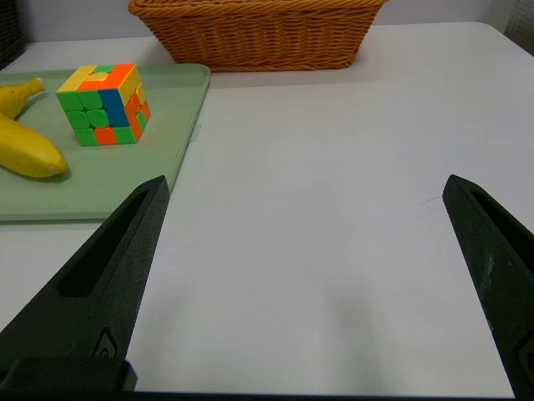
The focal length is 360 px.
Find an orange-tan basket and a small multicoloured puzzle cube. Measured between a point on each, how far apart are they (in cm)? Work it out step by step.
Orange-tan basket: at (232, 35), depth: about 41.3 cm
Small multicoloured puzzle cube: at (101, 93), depth: about 30.2 cm
Offset in the image plane: about 14.0 cm
Depth offset = 41.3 - 30.2 = 11.1 cm
Total distance = sqrt(offset in the image plane^2 + depth offset^2) = sqrt(14.0^2 + 11.1^2) = 17.9 cm
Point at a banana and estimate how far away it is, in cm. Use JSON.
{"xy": [12, 143], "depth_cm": 28.9}
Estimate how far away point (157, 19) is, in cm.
39.3
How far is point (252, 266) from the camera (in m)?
0.23
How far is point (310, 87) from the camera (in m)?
0.41
